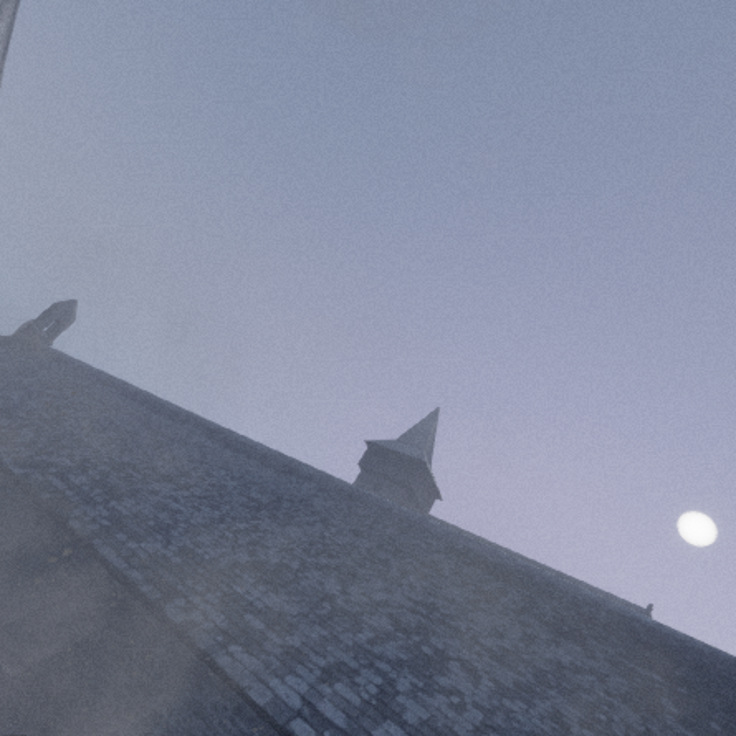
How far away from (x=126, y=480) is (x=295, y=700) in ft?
33.1

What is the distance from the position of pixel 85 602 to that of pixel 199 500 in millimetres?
4653

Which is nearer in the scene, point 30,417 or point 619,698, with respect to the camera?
point 619,698

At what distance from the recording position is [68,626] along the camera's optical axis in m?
12.3

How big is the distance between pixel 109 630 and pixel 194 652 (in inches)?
99.9

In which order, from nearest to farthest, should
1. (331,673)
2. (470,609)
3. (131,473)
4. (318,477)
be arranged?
(331,673) < (470,609) < (131,473) < (318,477)

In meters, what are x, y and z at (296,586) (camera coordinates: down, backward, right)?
(5.21, -13.29, -1.80)

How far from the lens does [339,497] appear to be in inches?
755

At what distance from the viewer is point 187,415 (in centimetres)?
2528

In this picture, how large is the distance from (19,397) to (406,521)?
18.6 metres

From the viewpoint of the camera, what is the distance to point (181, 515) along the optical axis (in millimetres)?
15640

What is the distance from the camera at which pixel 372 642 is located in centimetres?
1186

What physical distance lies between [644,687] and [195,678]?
9073mm

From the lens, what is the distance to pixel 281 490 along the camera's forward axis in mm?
18829

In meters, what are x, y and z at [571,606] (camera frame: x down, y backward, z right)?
(5.97, -14.68, 5.08)

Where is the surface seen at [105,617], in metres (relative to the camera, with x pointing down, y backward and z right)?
(5.59, -12.12, -6.01)

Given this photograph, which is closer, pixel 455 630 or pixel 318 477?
pixel 455 630

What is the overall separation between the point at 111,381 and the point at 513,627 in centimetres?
2468

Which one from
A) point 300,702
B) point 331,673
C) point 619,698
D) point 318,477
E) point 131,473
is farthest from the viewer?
point 318,477

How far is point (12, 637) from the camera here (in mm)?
12602

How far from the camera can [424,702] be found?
34.6 ft

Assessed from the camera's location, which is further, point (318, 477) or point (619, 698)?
point (318, 477)

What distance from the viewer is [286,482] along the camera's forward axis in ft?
64.6
